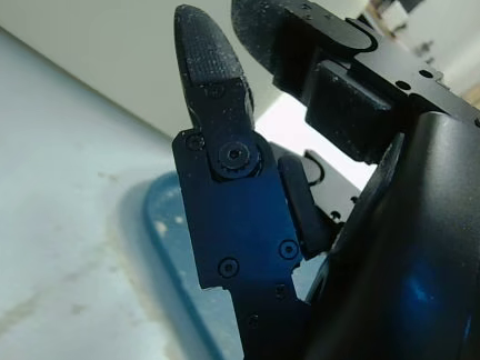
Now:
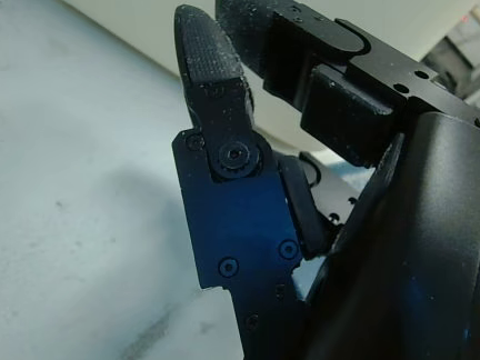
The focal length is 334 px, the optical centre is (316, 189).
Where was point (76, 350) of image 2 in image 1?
out of view
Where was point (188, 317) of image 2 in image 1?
[60, 300]
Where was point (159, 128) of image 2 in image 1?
[44, 124]
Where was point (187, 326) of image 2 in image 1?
[58, 308]
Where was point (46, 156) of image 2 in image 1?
out of view
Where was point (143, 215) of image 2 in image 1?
[19, 204]
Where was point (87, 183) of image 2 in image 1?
out of view
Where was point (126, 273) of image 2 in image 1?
out of view
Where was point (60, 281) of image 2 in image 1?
out of view
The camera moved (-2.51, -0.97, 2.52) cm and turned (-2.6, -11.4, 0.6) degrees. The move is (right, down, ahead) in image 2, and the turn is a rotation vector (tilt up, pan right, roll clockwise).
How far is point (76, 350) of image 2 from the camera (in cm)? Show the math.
Match in image 1: out of view, so can't triangulate
Estimated depth: about 10.2 cm
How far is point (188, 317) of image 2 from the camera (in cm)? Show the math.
Match in image 1: (60, 300)
Lens distortion: small
Corrected for the turn = (60, 300) rotated by (2.6, 11.4, -0.6) degrees = (156, 274)
Shift in y = 274 - 317 = -43 px
Pixels from centre = 274 - 189 = 85 px
Depth = (focal length * move down - pixels from centre * move ahead) / shift = (334 * (-0.97) - 85 * 2.52) / (-43) = (-323.98 - 214.2) / (-43) = -538.18 / (-43) = 12.5 cm
